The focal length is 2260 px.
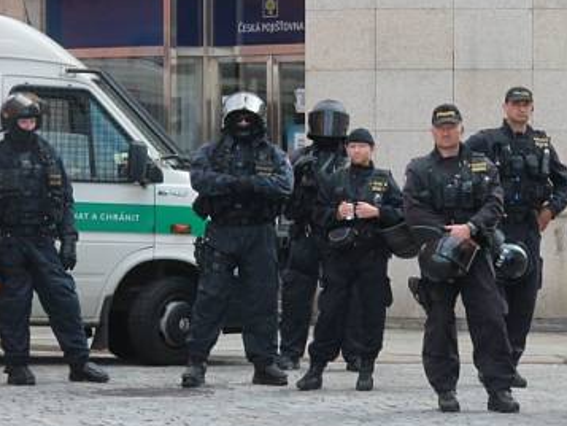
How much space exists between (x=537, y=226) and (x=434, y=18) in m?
6.07

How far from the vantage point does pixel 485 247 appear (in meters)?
12.7

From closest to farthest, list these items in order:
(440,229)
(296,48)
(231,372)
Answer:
1. (440,229)
2. (231,372)
3. (296,48)

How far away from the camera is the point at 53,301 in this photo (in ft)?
45.3

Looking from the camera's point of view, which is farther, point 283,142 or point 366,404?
point 283,142

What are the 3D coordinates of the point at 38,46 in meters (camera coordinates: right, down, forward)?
(-1.64, -1.11, 15.22)

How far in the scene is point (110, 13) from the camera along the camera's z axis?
73.6 ft

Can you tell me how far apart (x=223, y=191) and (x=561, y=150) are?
7.10 m

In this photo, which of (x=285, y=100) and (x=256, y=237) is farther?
(x=285, y=100)

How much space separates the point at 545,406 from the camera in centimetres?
1305

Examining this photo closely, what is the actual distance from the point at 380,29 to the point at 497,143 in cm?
616

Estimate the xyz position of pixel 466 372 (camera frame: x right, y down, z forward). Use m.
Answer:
(1.24, 1.09, 15.36)

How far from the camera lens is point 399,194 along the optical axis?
13.8 m

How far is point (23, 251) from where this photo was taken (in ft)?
44.9

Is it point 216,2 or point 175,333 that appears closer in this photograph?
point 175,333

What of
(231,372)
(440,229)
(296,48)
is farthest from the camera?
(296,48)

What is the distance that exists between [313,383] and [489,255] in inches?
60.2

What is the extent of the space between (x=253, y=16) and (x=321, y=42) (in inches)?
54.5

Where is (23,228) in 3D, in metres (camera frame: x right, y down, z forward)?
(-1.57, 0.09, 13.69)

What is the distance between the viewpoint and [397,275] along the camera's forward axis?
19.6 metres

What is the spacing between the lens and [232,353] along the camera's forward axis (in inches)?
663

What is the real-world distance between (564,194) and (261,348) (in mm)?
2125

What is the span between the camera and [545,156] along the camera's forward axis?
13.9m
